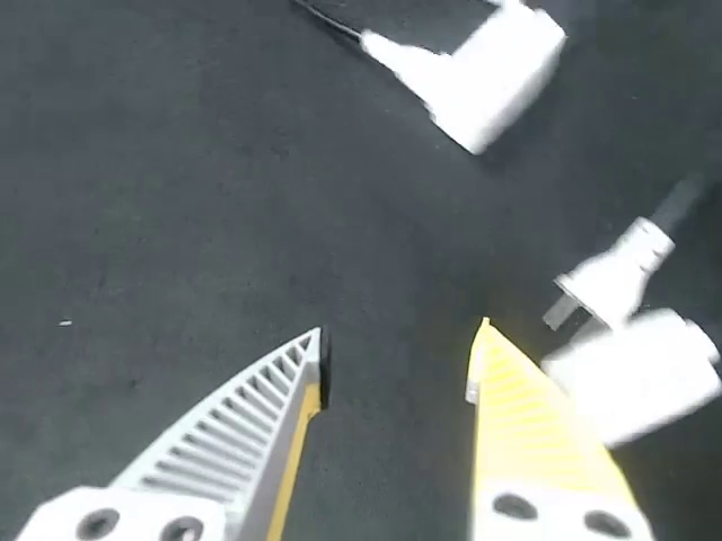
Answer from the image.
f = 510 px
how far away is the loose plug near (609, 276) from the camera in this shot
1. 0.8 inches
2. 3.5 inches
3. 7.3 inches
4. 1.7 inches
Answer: 3
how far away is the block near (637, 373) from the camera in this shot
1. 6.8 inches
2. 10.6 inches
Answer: 1
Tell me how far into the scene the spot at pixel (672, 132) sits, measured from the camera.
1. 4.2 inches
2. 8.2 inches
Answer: 2
